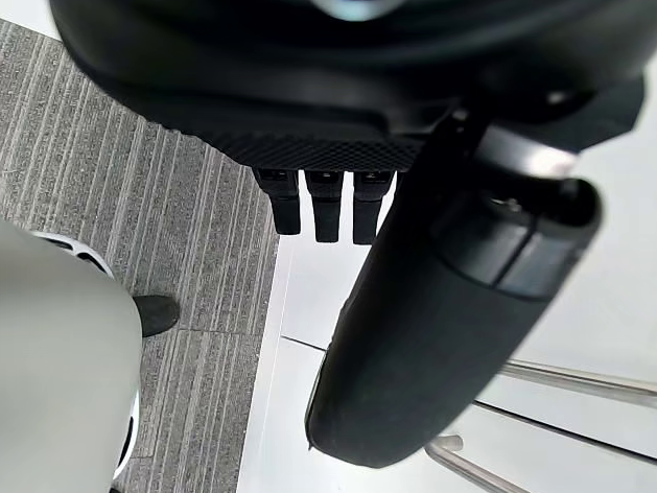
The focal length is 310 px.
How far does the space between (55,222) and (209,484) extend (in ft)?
1.720

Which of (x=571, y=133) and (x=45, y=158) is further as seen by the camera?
(x=45, y=158)

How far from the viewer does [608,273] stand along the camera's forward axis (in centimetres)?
16.9

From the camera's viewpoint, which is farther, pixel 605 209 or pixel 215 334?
pixel 215 334

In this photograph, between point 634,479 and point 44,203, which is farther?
point 44,203

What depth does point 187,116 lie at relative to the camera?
0.057 meters

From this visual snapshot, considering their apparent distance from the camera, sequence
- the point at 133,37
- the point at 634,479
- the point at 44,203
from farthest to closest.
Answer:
the point at 44,203 → the point at 634,479 → the point at 133,37

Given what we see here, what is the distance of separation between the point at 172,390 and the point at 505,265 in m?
0.647

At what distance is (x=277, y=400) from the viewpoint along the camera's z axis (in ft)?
1.720

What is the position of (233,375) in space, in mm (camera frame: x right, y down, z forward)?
(-184, 253, 602)

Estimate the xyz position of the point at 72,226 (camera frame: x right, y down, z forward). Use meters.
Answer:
(-0.410, -0.032, 0.520)

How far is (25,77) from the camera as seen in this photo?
522 mm

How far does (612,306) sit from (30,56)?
2.675ft

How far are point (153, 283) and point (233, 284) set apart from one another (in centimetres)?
13.6

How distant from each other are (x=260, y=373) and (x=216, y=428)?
0.409ft

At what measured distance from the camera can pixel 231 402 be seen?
59.5 cm

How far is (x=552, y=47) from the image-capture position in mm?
39

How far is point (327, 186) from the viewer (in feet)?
0.422

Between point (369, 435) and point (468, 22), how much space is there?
74 millimetres

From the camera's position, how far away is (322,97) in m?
0.048

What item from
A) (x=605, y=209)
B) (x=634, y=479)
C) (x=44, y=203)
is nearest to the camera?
(x=634, y=479)

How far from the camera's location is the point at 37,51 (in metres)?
0.531

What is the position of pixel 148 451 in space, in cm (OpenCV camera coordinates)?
(-30.8, 35.3, 52.7)
